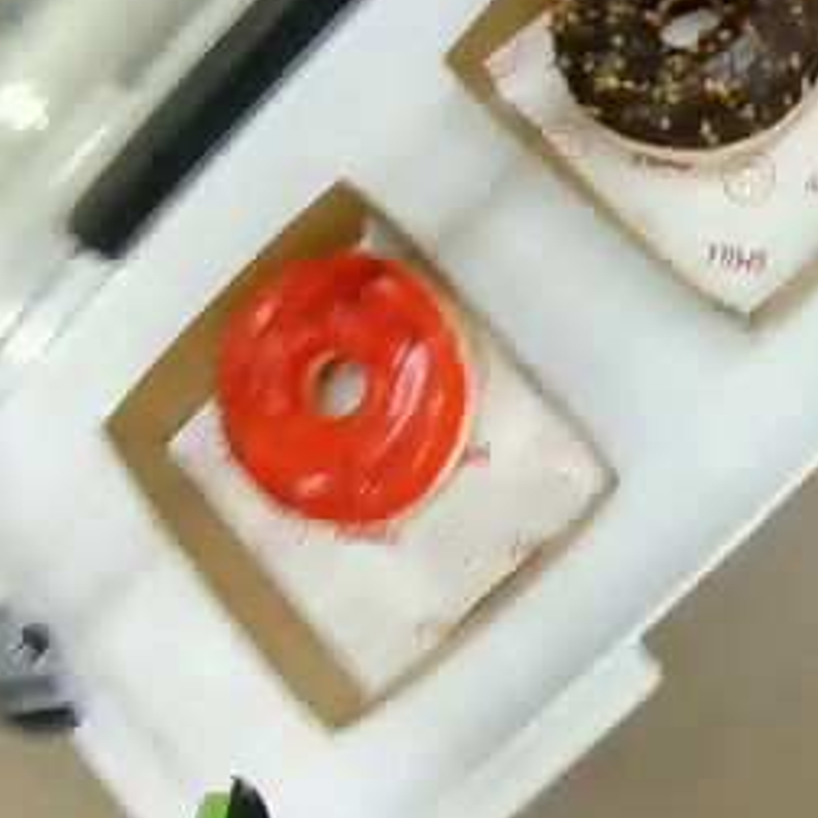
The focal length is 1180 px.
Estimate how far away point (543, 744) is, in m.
0.383
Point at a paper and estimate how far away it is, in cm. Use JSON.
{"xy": [738, 228], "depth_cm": 38.1}
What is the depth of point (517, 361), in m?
0.387
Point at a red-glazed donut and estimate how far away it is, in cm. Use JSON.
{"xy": [342, 309], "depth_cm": 37.7}
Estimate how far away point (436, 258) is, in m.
0.395
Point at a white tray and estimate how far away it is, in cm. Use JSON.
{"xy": [709, 413], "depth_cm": 38.0}
